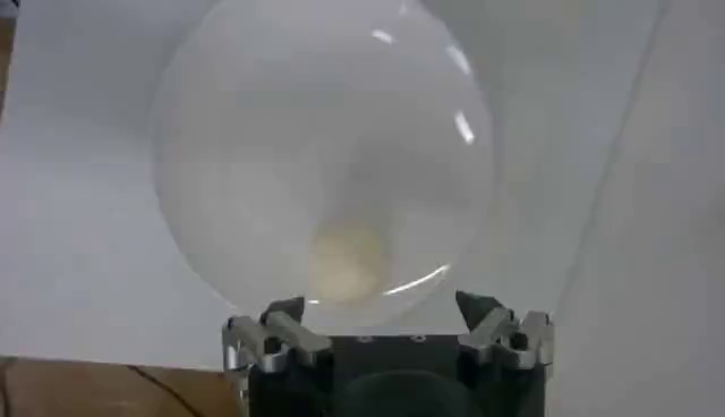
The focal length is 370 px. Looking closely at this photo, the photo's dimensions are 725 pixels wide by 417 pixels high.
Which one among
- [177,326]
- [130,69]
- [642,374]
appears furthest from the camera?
[642,374]

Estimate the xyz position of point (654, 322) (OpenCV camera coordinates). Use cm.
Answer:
(29.9, 11.2, 37.8)

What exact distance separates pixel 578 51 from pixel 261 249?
1.324ft

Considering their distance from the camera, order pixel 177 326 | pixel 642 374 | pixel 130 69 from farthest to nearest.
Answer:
pixel 642 374
pixel 177 326
pixel 130 69

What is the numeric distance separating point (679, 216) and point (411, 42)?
32.8cm

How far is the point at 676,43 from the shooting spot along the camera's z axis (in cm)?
41.9

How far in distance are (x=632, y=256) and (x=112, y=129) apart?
53.2 centimetres

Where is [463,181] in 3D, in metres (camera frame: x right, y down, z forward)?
(0.104, -0.034, 0.390)

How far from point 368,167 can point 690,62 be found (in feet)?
1.238

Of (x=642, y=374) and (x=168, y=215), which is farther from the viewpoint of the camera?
(x=642, y=374)

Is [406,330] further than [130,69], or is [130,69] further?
[406,330]

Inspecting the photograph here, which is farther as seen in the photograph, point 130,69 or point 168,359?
point 168,359

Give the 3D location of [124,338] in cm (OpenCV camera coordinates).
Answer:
(-21.3, 11.0, 32.3)

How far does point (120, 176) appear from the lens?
302mm

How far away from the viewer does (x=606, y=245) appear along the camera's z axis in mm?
444

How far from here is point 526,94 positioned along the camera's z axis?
0.400 metres

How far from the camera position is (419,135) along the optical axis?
367 millimetres

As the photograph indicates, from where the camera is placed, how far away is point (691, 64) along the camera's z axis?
0.401 m

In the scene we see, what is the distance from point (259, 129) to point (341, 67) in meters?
0.092

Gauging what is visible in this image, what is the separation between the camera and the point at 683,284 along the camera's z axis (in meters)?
0.361

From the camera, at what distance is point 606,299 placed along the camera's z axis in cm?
42.9

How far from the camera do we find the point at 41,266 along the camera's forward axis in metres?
0.296

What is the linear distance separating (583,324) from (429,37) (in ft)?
1.243
